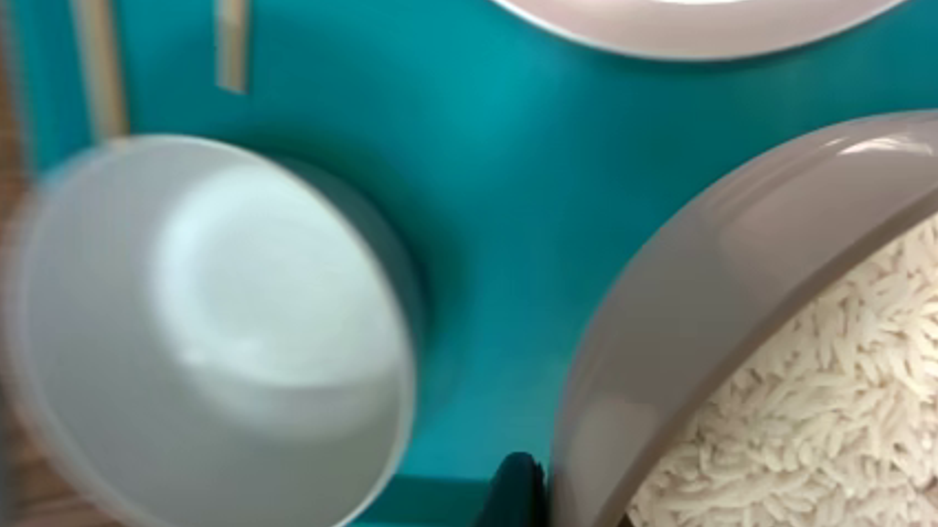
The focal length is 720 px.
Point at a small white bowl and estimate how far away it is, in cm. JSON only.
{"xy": [208, 300], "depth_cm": 23.6}
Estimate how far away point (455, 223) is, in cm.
22.2
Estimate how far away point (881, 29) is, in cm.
19.1
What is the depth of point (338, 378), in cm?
23.4
